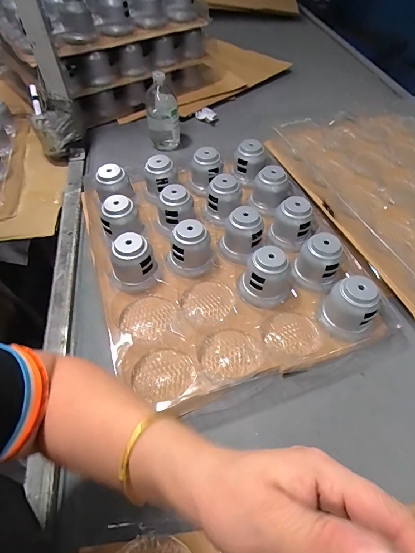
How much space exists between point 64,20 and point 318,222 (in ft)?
2.670

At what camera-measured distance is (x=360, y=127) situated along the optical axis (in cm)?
82.2

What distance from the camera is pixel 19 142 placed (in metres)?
0.874

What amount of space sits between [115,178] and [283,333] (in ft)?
1.467

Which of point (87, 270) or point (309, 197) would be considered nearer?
point (87, 270)

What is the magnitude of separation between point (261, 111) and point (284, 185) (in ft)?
1.805

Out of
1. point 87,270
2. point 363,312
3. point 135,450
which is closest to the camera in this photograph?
point 135,450

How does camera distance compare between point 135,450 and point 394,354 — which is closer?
point 135,450

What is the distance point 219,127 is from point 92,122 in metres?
0.390

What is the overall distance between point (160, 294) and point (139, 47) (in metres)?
0.765

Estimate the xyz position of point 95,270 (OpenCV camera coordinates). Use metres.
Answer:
(-0.211, -0.011, 0.601)

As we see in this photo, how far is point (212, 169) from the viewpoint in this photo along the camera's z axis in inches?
28.08

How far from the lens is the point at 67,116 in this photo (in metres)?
0.754

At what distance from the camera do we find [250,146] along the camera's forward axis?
0.727 metres

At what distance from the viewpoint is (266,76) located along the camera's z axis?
1154mm

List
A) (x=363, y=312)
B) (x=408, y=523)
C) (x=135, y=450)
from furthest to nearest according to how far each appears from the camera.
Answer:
(x=363, y=312)
(x=135, y=450)
(x=408, y=523)

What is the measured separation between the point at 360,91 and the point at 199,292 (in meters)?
0.991

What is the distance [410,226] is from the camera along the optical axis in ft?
1.947

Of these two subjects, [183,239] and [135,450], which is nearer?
[135,450]

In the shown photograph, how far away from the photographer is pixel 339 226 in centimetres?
63.1

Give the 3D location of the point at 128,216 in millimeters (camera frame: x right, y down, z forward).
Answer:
(-147, -112, 595)

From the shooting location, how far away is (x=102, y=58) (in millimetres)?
849

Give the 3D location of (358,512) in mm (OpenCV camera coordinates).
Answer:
(68, 106, 141)
